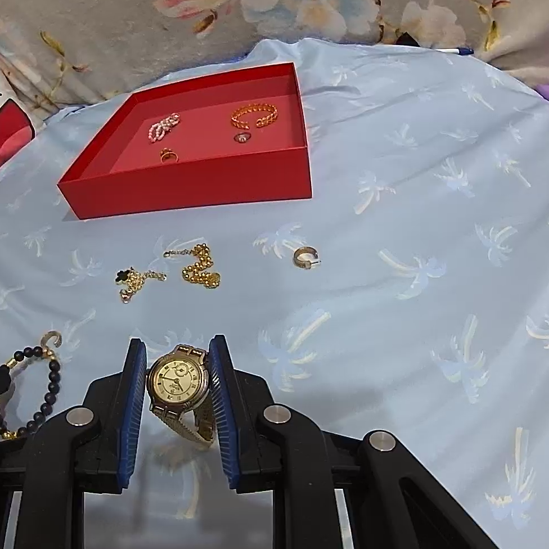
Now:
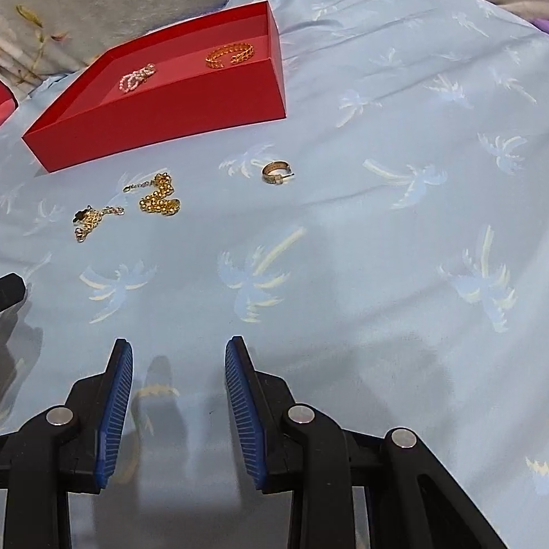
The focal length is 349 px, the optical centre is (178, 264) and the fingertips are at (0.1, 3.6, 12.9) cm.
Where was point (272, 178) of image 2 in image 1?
[302, 262]
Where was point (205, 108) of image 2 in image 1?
[238, 182]
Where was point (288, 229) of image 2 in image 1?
[315, 312]
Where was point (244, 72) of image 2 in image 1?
[278, 157]
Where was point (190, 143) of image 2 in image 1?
[223, 213]
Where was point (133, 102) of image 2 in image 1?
[172, 169]
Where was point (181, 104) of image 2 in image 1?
[220, 177]
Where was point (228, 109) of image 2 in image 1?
[259, 185]
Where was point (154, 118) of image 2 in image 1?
[189, 186]
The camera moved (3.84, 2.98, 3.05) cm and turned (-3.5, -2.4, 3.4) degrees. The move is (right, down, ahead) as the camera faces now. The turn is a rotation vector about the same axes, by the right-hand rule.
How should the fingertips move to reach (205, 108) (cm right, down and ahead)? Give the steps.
Same point in image 1: (238, 182)
Lens distortion: too large to triangulate
Estimated depth ≈ 24.4 cm
Right of the camera ≈ 2.0 cm
Down from the camera ≈ -11.8 cm
Offset = (right, down, depth) − fingertips = (2.0, -11.8, 24.4) − (0.1, 3.6, 12.9) = (1.9, -15.4, 11.5) cm
Between the fingers? no
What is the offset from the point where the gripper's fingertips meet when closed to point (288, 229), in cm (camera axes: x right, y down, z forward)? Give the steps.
Same point in image 1: (315, 312)
Lens distortion: too large to triangulate
Estimated depth ≈ 16.8 cm
Right of the camera ≈ 5.5 cm
Down from the camera ≈ -1.8 cm
Offset = (right, down, depth) − fingertips = (5.5, -1.8, 16.8) − (0.1, 3.6, 12.9) = (5.4, -5.4, 3.9) cm
Between the fingers? no
